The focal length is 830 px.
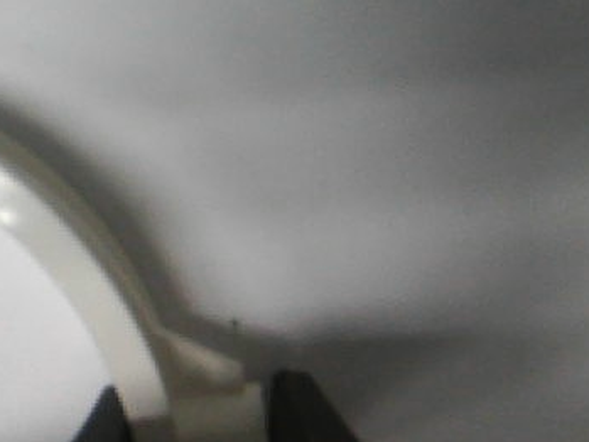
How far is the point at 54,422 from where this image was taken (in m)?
0.125

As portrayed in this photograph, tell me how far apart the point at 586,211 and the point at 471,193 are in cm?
1.7

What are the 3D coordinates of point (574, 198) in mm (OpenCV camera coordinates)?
(41, -3, 130)

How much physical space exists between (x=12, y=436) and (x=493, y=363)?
0.246 feet

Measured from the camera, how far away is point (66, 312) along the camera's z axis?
4.85 inches

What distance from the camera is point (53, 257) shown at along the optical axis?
0.102m

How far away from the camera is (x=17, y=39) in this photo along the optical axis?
0.382ft

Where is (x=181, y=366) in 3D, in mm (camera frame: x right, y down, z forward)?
(-16, 20, 113)

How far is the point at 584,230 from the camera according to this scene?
13.1cm

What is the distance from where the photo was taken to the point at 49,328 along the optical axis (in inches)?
4.86

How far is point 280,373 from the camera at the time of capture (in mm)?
116

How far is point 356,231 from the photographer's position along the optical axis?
0.416 feet

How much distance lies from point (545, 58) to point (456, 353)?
46mm

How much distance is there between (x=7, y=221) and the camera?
10.2cm

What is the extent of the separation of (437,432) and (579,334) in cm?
2.6

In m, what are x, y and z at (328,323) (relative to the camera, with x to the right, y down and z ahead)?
(0.005, 0.016, 0.128)

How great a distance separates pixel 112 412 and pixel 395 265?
0.163 feet

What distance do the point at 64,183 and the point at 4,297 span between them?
2.0cm
